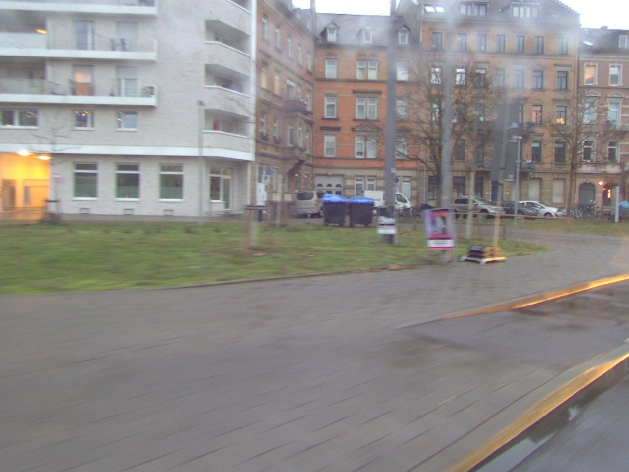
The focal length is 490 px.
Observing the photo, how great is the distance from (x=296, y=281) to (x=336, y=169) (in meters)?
39.9

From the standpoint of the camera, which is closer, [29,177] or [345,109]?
[29,177]

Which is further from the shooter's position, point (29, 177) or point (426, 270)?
point (29, 177)

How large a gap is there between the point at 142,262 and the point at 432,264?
239 inches

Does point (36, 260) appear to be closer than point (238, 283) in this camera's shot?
No

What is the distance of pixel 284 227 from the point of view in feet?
66.7

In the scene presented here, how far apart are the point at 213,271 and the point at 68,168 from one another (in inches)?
1044

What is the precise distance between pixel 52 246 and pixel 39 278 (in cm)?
446

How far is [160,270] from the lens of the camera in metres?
8.56

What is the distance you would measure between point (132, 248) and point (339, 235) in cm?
791

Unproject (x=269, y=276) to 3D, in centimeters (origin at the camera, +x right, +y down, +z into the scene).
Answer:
(-75, 64, 799)

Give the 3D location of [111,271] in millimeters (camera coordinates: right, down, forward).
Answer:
(-3611, 611, 8467)

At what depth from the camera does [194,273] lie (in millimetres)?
8185

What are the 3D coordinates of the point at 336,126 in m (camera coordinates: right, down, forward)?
(2.06, -10.05, 46.46)

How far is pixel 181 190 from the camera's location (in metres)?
31.5

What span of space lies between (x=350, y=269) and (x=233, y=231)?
992 cm

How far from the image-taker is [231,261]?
9589mm

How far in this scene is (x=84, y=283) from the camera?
7.08 meters

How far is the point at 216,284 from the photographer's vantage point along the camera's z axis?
729cm

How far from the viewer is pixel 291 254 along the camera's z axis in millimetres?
11115

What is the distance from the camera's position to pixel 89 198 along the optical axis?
30.6 m

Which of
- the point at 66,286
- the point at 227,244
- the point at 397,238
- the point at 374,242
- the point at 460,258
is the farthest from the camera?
the point at 397,238

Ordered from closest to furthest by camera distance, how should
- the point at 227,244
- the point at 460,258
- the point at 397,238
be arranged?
the point at 460,258 < the point at 227,244 < the point at 397,238
